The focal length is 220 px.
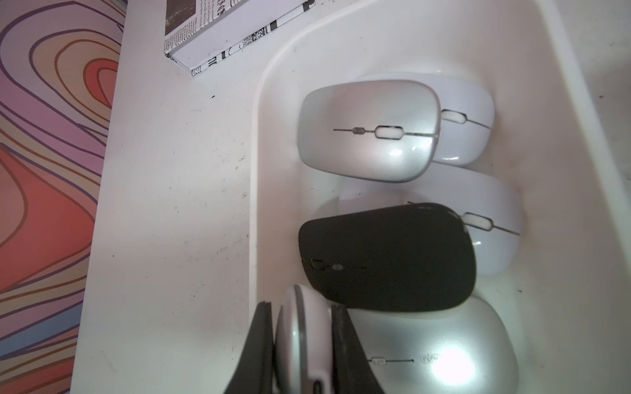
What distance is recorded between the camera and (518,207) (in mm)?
126

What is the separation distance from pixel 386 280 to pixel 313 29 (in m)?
0.156

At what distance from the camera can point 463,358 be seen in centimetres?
11.9

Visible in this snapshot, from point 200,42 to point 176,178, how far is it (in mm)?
151

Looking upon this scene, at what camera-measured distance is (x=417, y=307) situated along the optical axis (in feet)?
0.396

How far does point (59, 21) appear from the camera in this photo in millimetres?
365

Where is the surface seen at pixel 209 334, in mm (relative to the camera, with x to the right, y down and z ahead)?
(-103, 128, 213)

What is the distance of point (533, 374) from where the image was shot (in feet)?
0.395

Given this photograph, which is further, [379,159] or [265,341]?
[379,159]

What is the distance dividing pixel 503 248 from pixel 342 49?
0.511 feet

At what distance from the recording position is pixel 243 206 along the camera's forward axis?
0.225 m

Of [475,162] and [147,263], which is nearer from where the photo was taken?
[475,162]

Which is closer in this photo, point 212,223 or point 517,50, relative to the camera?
point 517,50

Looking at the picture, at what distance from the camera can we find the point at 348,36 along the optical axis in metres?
0.150

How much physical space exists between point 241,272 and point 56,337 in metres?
0.341

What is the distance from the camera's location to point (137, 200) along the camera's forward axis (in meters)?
0.298

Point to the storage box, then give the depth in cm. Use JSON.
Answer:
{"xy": [259, 137], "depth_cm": 14.8}

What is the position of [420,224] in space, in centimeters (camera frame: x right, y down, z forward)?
(5.5, 1.5, 11.7)
